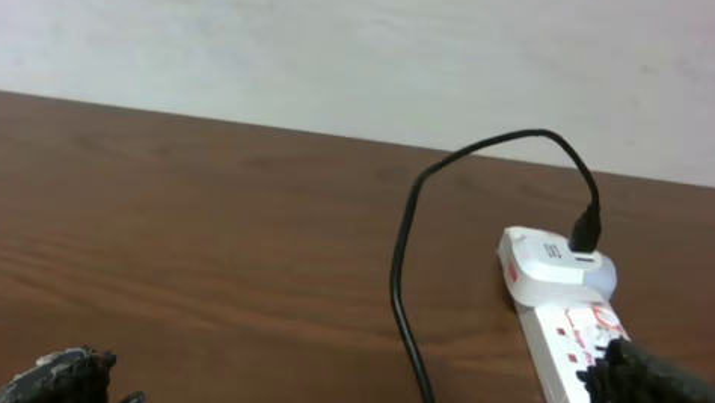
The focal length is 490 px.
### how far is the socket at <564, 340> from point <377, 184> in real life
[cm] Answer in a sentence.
I get 25.9 centimetres.

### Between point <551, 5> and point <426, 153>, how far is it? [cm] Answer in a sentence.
I get 20.9 centimetres.

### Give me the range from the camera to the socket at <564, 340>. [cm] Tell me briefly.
Approximately 31.6 centimetres.

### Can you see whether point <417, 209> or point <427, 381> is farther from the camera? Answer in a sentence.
Point <417, 209> sits farther back.

